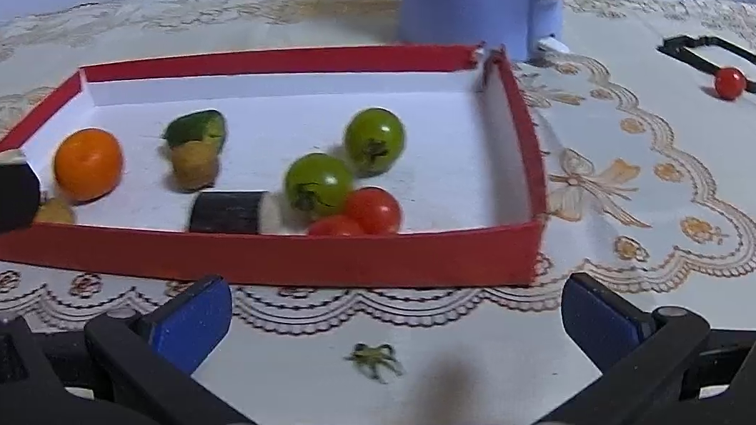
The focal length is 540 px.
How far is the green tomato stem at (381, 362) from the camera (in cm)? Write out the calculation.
Physical size ≈ 1.9 cm
Edge pixels: (350, 362), (401, 363)
Size in the image = √((401 − 350)² + (363 − 362)²) = 51 px
Depth = focal length × physical size / size in the image = 540 × 1.9 / 51 = 20.1 cm
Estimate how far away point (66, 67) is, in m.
0.455
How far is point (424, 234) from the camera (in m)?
0.201
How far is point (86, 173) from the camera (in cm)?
25.8
